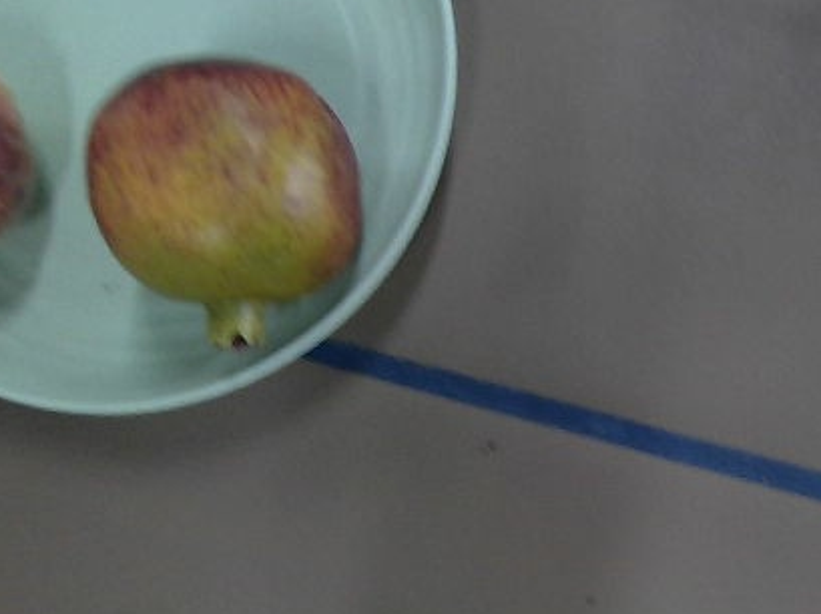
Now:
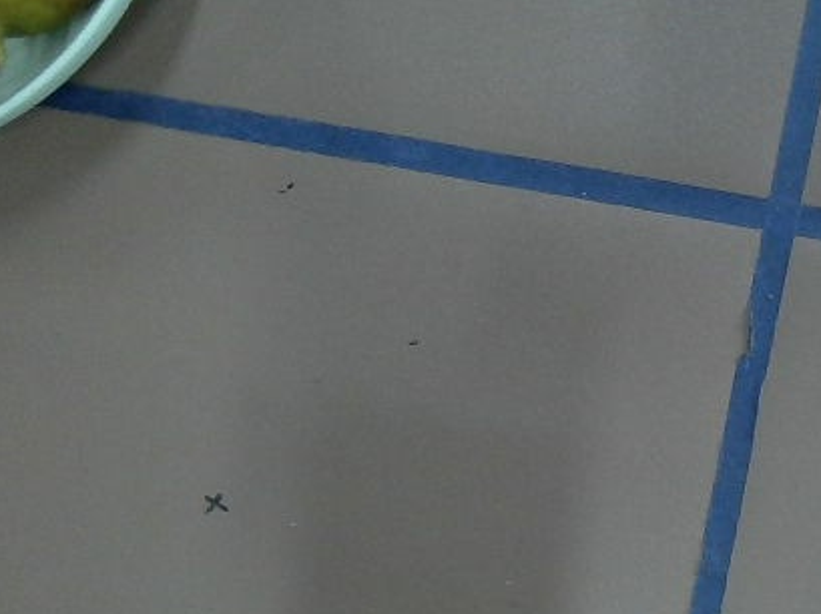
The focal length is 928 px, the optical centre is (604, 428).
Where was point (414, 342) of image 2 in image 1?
[592, 600]
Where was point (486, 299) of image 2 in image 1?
[664, 568]
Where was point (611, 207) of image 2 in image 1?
[788, 496]
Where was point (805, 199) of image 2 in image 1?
out of view
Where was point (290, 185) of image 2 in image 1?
[492, 446]
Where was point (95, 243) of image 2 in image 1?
[303, 479]
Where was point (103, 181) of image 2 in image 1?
[317, 423]
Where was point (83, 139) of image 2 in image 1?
[302, 382]
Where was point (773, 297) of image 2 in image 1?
out of view
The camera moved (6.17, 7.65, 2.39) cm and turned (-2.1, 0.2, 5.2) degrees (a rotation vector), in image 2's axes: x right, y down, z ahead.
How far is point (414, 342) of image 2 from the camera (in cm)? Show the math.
Match in image 1: (592, 600)
Lens distortion: small
Without the rotation = (592, 600) rotated by (2.1, -0.2, -5.2) degrees = (603, 566)
Parallax in y = 566 - 342 = 224 px
Pixels from centre = 566 - 428 = 138 px
Depth = (focal length * move down - pixels from centre * move ahead) / parallax = (928 * 7.65 - 138 * 2.39) / 224 = (7099.2 - 329.82) / 224 = 6769.38 / 224 = 30.2 cm
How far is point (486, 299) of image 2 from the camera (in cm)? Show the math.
Match in image 1: (664, 568)
Lens distortion: small
Without the rotation = (664, 568) rotated by (2.1, -0.2, -5.2) degrees = (671, 528)
Parallax in y = 528 - 299 = 229 px
Pixels from centre = 528 - 428 = 100 px
Depth = (focal length * move down - pixels from centre * move ahead) / parallax = (928 * 7.65 - 100 * 2.39) / 229 = (7099.2 - 239) / 229 = 6860.2 / 229 = 30.0 cm
